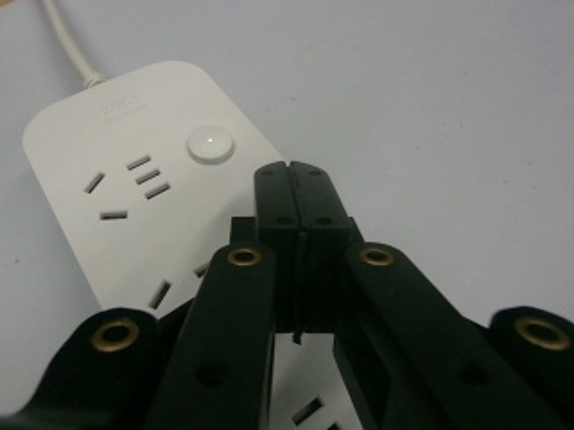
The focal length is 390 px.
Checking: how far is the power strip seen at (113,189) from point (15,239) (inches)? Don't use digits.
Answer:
two inches
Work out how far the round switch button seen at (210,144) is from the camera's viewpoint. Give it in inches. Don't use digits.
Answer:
five inches
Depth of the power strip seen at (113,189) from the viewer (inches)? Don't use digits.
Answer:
four inches
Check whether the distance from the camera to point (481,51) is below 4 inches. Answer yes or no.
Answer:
no
